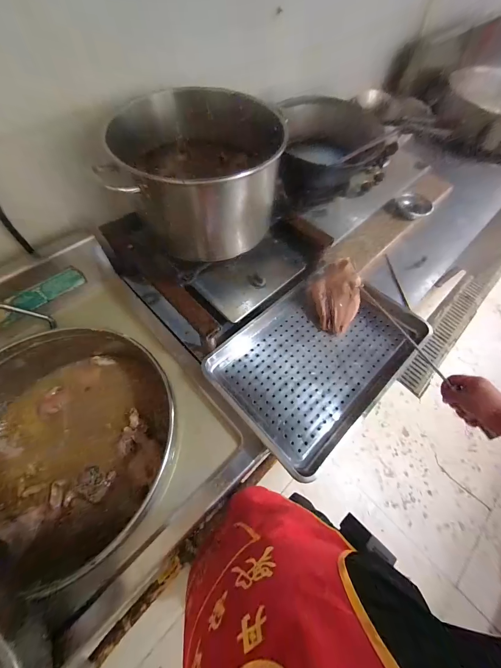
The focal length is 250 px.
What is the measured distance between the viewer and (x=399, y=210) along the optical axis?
3.261ft

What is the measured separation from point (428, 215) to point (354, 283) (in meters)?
0.573

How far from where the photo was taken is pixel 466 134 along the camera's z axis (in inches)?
51.90

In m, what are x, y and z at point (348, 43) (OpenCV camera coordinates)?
(0.514, -1.530, 1.340)

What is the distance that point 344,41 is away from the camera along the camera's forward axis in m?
1.339

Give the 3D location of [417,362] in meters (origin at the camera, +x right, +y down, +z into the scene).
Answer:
(1.013, 0.171, 1.545)

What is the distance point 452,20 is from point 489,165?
0.714 m

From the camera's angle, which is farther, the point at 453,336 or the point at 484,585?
the point at 453,336

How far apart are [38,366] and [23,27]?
0.907 meters

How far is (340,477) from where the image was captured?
4.235 feet

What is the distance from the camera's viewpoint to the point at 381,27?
127.2cm

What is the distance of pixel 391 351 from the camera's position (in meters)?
0.745

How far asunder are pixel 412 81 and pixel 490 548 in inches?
92.62

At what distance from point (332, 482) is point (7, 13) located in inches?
76.31

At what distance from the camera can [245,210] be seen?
657mm

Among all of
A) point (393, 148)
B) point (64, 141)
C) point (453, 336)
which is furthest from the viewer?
point (453, 336)

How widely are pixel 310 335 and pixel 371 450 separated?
36.97 inches

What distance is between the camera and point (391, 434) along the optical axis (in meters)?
1.381

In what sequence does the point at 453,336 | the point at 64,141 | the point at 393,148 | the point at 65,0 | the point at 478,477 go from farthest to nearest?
the point at 453,336
the point at 478,477
the point at 393,148
the point at 64,141
the point at 65,0

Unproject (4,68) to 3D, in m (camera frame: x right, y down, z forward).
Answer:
(-0.623, -0.672, 0.643)

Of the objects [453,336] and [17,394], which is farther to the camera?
[453,336]

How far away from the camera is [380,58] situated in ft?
4.417

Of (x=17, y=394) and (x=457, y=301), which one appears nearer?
(x=17, y=394)
